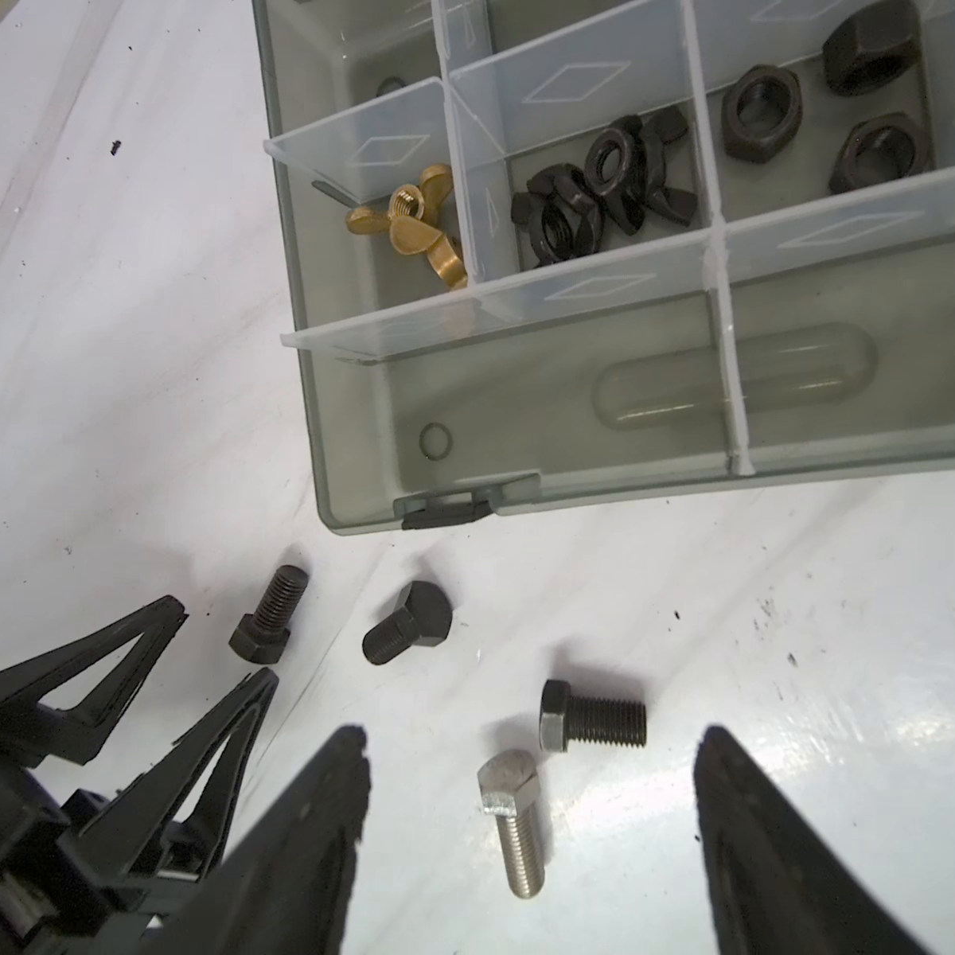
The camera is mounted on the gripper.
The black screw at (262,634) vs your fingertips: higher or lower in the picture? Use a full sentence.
In the picture, the black screw at (262,634) appears higher than the fingertips.
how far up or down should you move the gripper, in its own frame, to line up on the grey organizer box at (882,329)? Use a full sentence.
The gripper's vertical error to the grey organizer box at (882,329), expressed in its own frame, is 0.043 m up.
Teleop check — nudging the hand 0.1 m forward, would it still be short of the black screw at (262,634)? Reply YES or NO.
YES.
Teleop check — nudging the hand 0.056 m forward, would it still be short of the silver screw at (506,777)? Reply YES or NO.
YES.
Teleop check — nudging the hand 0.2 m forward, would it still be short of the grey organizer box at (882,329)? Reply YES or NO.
NO.
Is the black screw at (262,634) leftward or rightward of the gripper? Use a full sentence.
To line up with the black screw at (262,634), the gripper must shift left.
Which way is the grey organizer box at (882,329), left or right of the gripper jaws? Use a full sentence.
In the photo, the grey organizer box at (882,329) is found to the right of the gripper.
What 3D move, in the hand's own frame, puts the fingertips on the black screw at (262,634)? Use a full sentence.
The fingertips will meet the black screw at (262,634) after a gripper-frame move of 0.127 m left, 0.094 m down and 0.127 m forward.
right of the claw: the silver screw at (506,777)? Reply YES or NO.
NO.
